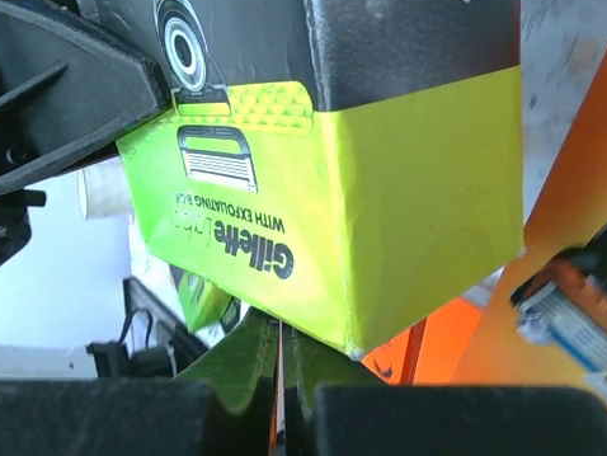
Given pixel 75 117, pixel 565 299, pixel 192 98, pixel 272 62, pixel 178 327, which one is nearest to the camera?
pixel 272 62

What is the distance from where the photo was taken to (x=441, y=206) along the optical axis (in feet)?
0.311

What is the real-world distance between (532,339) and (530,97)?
0.343ft

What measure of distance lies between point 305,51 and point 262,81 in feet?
0.041

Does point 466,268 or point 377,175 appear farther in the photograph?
point 466,268

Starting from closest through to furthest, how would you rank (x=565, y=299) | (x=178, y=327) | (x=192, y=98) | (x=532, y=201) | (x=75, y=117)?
(x=192, y=98) < (x=75, y=117) < (x=565, y=299) < (x=532, y=201) < (x=178, y=327)

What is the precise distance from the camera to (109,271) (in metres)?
0.942

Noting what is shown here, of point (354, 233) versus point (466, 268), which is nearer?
point (354, 233)

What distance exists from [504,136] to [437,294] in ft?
0.116

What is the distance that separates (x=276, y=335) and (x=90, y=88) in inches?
3.24

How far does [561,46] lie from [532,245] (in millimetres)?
86

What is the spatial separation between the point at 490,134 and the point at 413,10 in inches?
1.24

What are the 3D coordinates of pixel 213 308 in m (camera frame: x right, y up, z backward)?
(-0.082, -0.073, -0.455)

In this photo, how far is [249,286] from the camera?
4.33 inches

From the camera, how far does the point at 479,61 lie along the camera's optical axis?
94 millimetres

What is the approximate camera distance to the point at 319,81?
0.075m

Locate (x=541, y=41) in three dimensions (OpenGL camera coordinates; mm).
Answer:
(99, 78, -209)

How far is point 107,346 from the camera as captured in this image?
0.645m

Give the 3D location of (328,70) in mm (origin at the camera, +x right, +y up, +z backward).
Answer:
(4, 23, -75)

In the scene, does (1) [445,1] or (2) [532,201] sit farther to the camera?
(2) [532,201]

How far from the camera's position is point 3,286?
0.845m

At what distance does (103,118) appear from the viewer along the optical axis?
0.131 meters

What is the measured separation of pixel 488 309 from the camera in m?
0.191
